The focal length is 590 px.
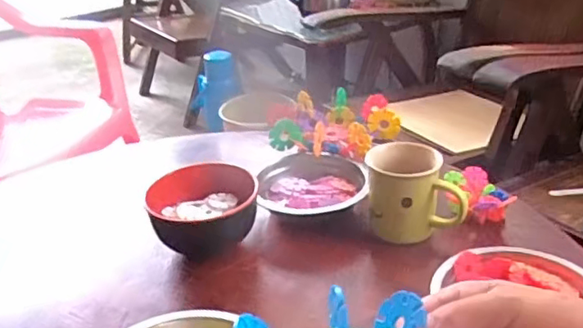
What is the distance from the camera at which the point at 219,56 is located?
167.1cm

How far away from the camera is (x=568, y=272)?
52.5 cm

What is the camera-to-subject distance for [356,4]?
66.28 inches

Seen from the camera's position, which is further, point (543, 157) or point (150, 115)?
point (150, 115)

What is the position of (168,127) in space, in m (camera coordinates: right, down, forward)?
(-0.429, -0.127, 2.055)

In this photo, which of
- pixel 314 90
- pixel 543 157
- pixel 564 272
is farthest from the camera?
pixel 314 90

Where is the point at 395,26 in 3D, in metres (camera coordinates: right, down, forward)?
(0.262, -0.344, 1.480)

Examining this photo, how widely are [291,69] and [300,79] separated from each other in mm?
61

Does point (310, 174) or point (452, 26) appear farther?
point (452, 26)

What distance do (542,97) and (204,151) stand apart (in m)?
0.679

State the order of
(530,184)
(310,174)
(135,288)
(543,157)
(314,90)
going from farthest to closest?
(314,90) → (543,157) → (530,184) → (310,174) → (135,288)

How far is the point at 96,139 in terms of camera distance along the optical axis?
1.366 m

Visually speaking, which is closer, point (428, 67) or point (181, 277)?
point (181, 277)

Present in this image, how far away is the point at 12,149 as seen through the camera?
1327 mm

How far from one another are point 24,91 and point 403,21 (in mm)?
1476

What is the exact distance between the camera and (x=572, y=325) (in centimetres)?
30.9

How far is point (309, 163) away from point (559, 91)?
2.204 ft

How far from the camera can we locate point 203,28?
1.993m

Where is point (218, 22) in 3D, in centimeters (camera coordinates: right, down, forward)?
(-21.6, -41.7, 174.3)

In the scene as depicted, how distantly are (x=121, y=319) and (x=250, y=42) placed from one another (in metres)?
1.390

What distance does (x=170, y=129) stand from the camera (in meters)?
2.061

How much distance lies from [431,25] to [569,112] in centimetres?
42.1

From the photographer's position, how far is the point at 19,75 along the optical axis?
2198 millimetres
